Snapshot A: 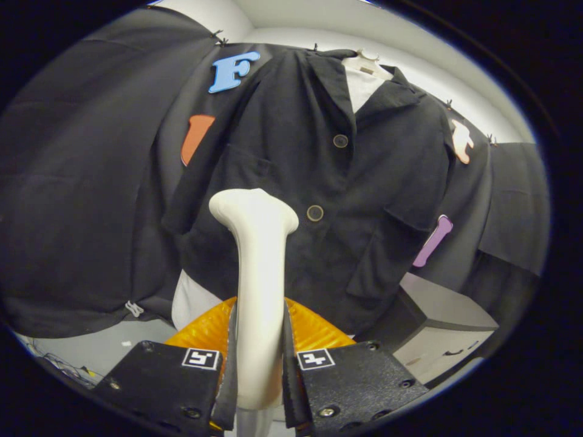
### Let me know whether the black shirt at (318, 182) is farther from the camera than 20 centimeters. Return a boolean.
True

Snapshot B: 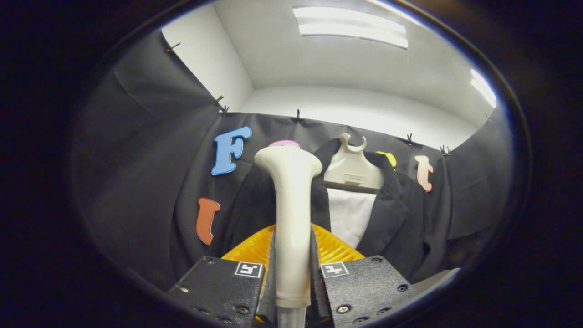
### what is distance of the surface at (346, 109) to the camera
The depth is 133 centimeters.

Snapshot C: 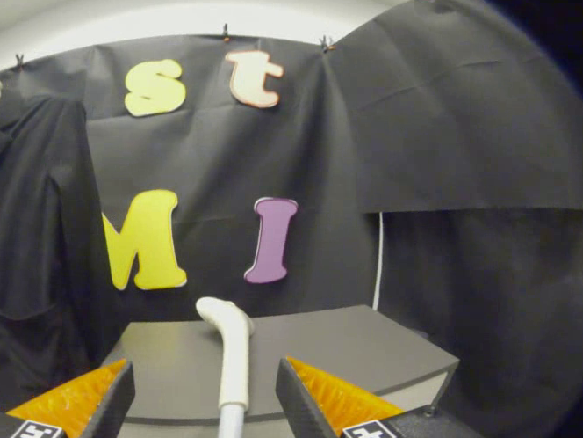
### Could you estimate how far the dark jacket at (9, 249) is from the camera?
23 centimeters.

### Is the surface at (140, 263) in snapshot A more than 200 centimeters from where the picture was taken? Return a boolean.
False

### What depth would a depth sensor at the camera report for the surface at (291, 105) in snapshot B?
I'd estimate 153 centimeters.

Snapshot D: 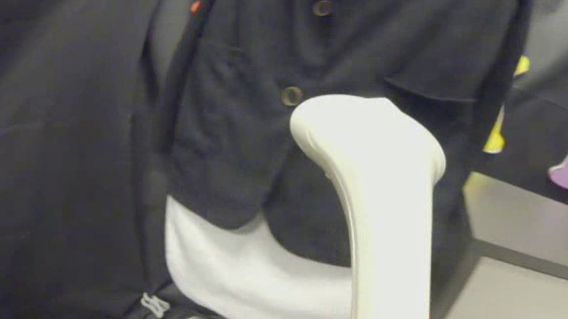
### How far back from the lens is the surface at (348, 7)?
Roughly 33 centimeters from the viewpoint.

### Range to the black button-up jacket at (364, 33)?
33 centimeters, roughly.

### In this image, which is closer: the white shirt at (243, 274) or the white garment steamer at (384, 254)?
the white garment steamer

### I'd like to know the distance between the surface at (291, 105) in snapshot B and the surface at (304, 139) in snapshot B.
I get 88 centimeters.

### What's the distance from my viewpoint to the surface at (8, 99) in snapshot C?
Around 25 centimeters.

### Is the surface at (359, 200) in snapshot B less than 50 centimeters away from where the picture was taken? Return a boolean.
True

